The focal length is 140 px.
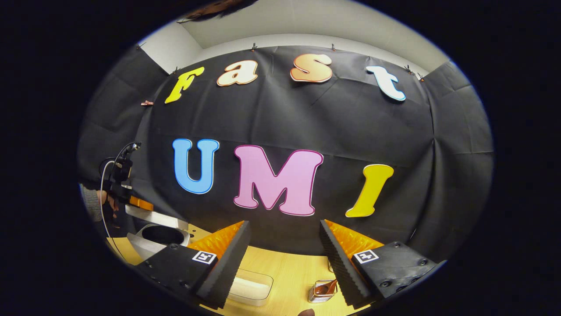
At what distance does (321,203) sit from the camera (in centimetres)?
53.9

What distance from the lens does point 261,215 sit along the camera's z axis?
0.581 metres

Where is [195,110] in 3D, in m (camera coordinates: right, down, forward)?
(-0.420, -0.285, 0.556)

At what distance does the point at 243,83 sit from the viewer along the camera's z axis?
0.553 metres

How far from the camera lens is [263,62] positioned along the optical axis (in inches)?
22.50

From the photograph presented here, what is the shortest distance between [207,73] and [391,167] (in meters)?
1.064

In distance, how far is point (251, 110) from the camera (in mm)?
551

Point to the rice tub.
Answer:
[247,287]

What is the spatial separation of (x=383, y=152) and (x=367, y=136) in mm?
108

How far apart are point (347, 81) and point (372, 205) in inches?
26.01

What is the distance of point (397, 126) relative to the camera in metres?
0.454

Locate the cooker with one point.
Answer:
[155,235]

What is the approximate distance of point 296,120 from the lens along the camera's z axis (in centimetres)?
53.1

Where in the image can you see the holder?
[321, 292]

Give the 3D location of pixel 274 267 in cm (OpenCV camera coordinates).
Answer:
(-3.2, 56.6, 49.2)

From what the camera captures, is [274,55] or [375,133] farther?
[274,55]

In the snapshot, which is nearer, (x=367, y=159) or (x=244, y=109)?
(x=367, y=159)

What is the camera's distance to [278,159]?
53.4 cm

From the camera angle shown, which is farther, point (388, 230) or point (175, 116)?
point (175, 116)

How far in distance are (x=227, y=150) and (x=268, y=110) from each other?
10.09 inches
